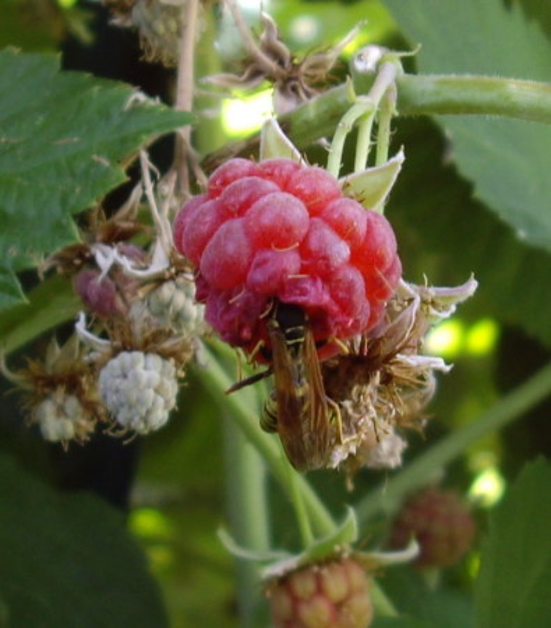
**Question:** How far back from the lens is the brown dried sepal near column 283, row 69, in metres? Roughly is fine. Number only.
**Answer:** 0.19

**Question:** How far back from the lens is the spot at pixel column 31, row 74, in metres? Roughly is fine. Number only.
**Answer:** 0.19

**Question:** How far back from the lens is the dried flower head near column 388, row 377, in metres? Roughly is fine. Number only.
**Answer:** 0.16

**Question:** How far back from the lens is the wasp near column 296, row 391, in metres? Roughly is fine. Number only.
**Answer:** 0.15

**Question:** How far back from the lens is the red raspberry near column 286, row 251, in metres? Roughly is fine. Number only.
**Answer:** 0.15

**Question:** How far back from the lens is the spot at pixel column 352, row 306, in metres? Roughly is fine. Number only.
**Answer:** 0.15

**Question:** How much distance lies between the red raspberry near column 286, row 251 and the dried flower head near column 388, row 377, point to point, in metres? Roughly is fine. Number only.
**Answer:** 0.02

**Question:** How far back from the lens is the spot at pixel column 56, row 417, in metres? Roughly is fine. Number only.
**Answer:** 0.18

